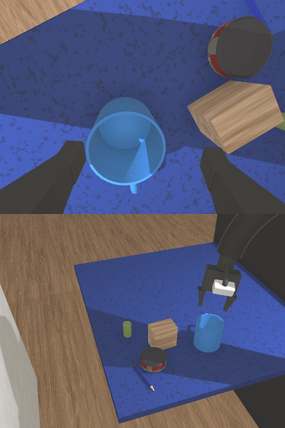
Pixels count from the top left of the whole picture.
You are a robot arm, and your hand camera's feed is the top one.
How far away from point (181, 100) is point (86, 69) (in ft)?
0.516

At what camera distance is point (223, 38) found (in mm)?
242

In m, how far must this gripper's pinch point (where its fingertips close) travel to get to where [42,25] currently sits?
0.245

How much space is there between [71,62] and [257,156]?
365 millimetres

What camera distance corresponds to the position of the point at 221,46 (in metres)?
0.244

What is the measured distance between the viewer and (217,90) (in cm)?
28.4

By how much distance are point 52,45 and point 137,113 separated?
6.55 inches

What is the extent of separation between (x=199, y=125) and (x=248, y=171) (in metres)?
0.151

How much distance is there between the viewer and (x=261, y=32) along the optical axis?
246 mm

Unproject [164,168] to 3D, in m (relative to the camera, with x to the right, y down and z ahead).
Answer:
(0.040, 0.110, 0.316)

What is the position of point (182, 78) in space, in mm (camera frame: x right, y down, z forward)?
(64, -46, 284)

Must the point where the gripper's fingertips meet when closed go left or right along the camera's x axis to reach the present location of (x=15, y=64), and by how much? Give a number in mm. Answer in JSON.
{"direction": "left", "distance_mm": 181}

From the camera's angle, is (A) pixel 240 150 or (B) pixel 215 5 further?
(A) pixel 240 150

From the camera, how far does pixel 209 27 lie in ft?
0.890

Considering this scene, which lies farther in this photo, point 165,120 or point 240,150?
point 240,150

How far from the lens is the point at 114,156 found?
26.1 centimetres

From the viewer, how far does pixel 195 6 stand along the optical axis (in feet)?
0.860

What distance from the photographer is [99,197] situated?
1.029 ft

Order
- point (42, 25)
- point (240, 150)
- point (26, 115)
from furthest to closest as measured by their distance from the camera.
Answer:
point (240, 150)
point (26, 115)
point (42, 25)

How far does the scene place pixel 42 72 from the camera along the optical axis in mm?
258

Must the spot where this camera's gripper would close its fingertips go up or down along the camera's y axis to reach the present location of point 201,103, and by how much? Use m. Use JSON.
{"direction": "up", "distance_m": 0.032}

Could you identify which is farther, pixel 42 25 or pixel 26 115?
pixel 26 115

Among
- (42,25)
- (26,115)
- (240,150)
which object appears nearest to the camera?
(42,25)

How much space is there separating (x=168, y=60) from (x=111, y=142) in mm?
161

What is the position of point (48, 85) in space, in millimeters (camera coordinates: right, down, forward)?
(-140, -31, 263)

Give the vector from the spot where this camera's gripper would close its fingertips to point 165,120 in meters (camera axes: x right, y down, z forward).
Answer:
(0.038, -0.005, 0.197)
